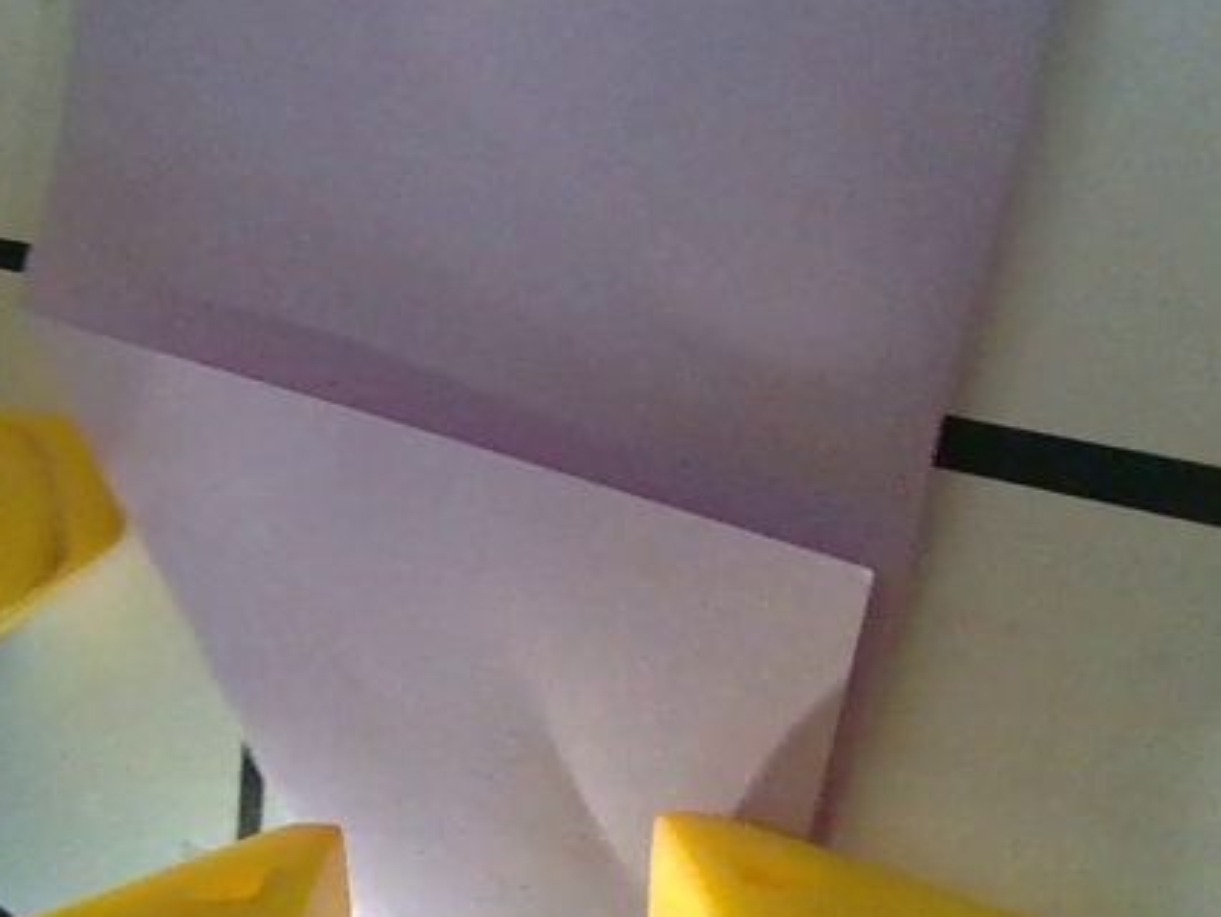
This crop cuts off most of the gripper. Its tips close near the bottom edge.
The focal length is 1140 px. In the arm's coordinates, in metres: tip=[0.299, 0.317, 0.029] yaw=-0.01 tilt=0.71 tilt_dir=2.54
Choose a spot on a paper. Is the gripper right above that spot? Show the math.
Paper: at (557, 138)
Where the gripper would land: (588, 816)
Error right in the picture ≈ -0.002 m
Error up in the picture ≈ 0.062 m
Picture right, in the arm's axes = (cos(yaw), sin(yaw)) = (cos(-0.01), sin(-0.01)) = (1.000, -0.010)
Picture up, in the arm's axes = (-sin(yaw), cos(yaw)) = (0.010, 1.000)
Move = error right × picture right + error up × picture up = -0.002 × (1.000, -0.010) + 0.062 × (0.010, 1.000) = (-0.001, 0.062) m
Target = tip + move = (0.299, 0.317) + (-0.001, 0.062) = (0.298, 0.379) m
Distance to move = √((-0.001)² + 0.062²) = 0.062 m
Lined up (within 0.02 m)? 0.062 ≥ 0.02, so no
